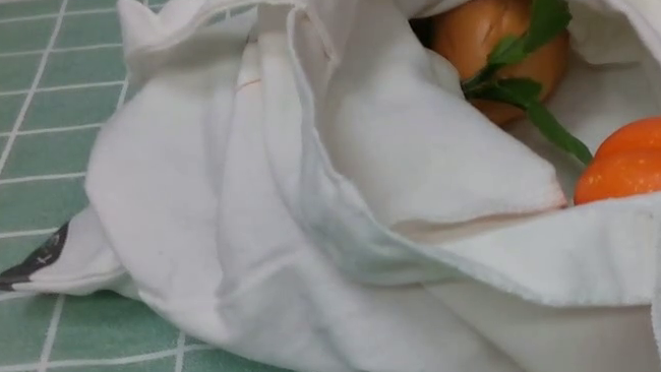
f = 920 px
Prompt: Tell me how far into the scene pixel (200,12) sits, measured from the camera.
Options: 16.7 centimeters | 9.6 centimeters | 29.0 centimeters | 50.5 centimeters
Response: 29.0 centimeters

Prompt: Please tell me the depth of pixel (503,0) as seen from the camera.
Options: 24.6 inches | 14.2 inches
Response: 14.2 inches

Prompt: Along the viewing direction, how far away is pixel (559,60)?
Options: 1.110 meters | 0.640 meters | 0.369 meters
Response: 0.369 meters

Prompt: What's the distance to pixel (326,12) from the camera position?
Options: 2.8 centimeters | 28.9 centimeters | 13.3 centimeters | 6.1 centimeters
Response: 28.9 centimeters

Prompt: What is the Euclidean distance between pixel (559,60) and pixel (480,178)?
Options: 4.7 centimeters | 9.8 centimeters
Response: 9.8 centimeters

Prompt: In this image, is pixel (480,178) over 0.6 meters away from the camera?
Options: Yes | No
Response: No

